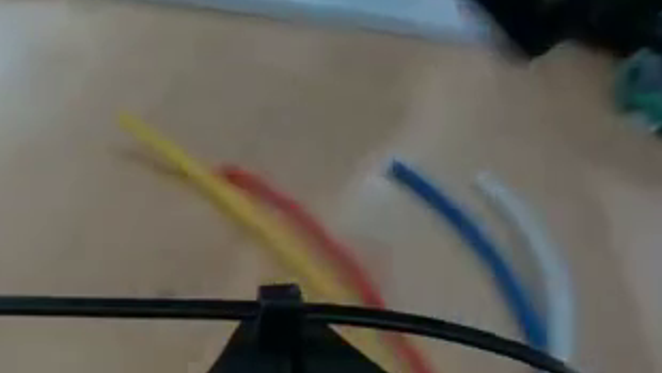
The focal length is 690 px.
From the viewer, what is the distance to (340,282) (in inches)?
8.10

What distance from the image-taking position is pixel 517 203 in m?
0.278

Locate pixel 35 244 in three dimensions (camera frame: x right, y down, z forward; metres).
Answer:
(-0.079, 0.015, 0.176)

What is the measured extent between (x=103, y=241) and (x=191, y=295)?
30 mm

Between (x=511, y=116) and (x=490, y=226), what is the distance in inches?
4.14

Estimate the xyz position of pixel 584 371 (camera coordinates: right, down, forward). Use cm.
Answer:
(7.2, 5.4, 21.1)

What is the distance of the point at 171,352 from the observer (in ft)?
0.533

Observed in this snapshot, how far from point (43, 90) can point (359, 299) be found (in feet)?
0.439

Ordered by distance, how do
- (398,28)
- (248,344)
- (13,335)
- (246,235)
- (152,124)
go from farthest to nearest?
(398,28) > (152,124) > (246,235) > (13,335) > (248,344)

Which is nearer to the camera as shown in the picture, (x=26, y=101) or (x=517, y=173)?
(x=26, y=101)

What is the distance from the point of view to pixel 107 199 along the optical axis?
0.201m

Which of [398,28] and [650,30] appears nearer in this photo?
[398,28]

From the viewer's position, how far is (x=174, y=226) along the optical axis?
0.659ft

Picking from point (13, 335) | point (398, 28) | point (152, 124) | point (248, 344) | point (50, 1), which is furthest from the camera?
point (398, 28)

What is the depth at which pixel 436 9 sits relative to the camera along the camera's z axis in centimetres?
41.1

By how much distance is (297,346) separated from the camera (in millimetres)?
90

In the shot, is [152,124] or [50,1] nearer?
[152,124]

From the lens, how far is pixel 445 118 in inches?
12.72

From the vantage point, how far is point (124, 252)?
185 millimetres

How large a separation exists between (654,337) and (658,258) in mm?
52

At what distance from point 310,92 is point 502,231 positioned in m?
0.099

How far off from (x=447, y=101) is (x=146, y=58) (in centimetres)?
14.3

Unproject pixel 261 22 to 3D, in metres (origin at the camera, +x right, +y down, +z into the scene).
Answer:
(-0.036, -0.082, 0.349)
